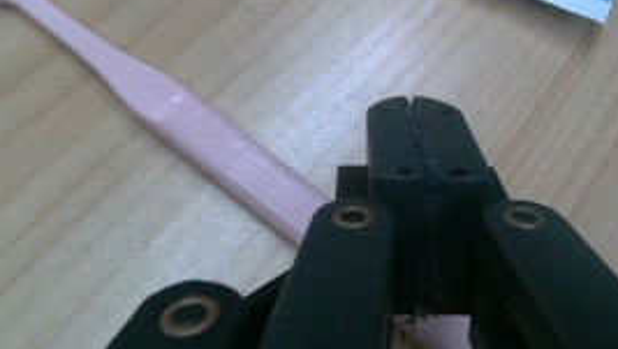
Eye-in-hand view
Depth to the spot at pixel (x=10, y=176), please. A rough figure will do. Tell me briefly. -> Close to 12 cm.
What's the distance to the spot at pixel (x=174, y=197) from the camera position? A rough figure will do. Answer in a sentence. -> The spot at pixel (x=174, y=197) sits about 12 cm away.
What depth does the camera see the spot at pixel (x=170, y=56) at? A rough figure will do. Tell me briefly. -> 13 cm, roughly.
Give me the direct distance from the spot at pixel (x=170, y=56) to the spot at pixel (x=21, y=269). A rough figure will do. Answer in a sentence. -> I'd say 6 cm.
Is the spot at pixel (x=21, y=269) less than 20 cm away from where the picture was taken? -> Yes
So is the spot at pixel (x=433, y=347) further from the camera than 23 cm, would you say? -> No
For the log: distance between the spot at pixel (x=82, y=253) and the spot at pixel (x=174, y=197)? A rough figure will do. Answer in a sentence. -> I get 2 cm.
